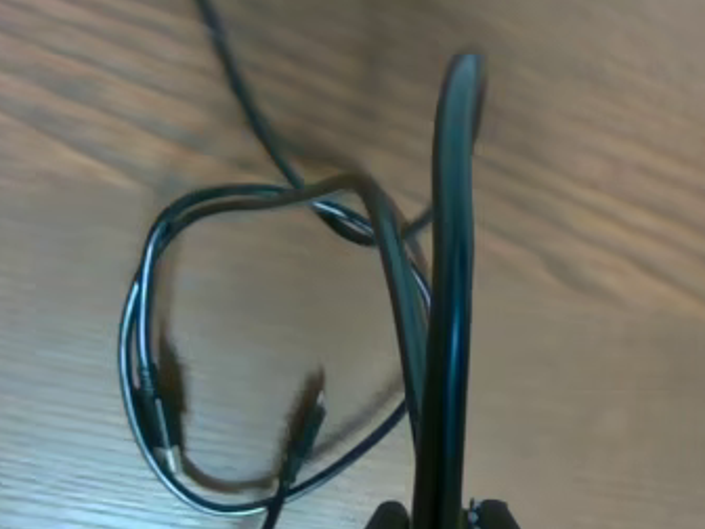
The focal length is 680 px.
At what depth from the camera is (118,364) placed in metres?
0.263

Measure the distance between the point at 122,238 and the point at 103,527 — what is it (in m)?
0.107

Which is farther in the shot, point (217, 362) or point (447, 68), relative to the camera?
point (447, 68)

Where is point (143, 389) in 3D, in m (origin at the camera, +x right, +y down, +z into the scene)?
(-0.076, 0.047, 0.263)

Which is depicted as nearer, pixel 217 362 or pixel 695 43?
pixel 217 362

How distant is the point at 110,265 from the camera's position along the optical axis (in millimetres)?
265

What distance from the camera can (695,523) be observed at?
298 mm

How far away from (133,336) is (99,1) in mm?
125

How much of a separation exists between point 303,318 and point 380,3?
13.4 cm

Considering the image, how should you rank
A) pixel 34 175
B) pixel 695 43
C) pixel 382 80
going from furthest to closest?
pixel 695 43, pixel 382 80, pixel 34 175

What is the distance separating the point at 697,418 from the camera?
30.2cm

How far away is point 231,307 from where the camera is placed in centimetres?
27.1

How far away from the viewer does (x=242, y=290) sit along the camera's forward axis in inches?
10.73

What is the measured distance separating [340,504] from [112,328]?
0.111 meters

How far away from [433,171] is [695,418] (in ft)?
0.568

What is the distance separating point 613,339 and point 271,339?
0.152 metres

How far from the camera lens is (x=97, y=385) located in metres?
0.262

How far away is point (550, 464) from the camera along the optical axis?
28.8 cm

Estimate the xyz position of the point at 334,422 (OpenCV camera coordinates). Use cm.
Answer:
(-0.6, 6.4, 27.5)

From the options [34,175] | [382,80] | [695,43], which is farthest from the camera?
[695,43]

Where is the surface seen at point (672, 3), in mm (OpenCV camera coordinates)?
(153, -125, 314)

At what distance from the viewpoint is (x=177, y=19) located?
27.6 cm
